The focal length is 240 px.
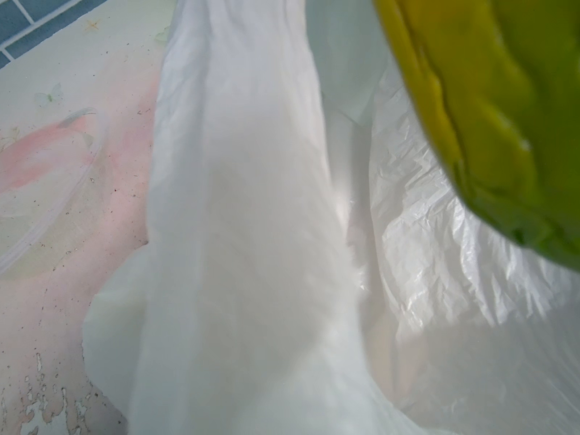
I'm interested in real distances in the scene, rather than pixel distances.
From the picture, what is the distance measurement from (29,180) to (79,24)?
27.6 cm

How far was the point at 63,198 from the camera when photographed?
266 millimetres

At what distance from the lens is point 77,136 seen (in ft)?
0.982

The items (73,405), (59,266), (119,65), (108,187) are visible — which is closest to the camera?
(73,405)

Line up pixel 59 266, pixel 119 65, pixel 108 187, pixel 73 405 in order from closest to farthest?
pixel 73 405 → pixel 59 266 → pixel 108 187 → pixel 119 65

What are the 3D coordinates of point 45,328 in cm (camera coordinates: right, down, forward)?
(-25.4, 10.6, 21.4)

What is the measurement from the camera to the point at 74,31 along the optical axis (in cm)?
37.3

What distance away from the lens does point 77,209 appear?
262mm

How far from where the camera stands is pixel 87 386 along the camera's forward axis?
19.9 cm

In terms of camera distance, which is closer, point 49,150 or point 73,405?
point 73,405

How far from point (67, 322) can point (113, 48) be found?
378 mm

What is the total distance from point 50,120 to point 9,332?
0.856ft

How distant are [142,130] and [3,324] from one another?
0.256 metres

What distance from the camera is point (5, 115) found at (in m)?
0.306

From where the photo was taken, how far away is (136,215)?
265 mm

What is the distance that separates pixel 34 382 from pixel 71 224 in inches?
6.09

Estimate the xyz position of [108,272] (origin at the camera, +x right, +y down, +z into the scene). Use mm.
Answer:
(-198, 55, 238)

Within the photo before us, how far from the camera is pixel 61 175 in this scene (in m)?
0.277

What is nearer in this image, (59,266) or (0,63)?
(59,266)

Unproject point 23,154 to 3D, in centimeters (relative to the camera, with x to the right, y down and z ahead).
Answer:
(-35.6, -8.0, 28.5)

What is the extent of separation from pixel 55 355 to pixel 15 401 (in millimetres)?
49

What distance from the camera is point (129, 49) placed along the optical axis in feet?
1.187
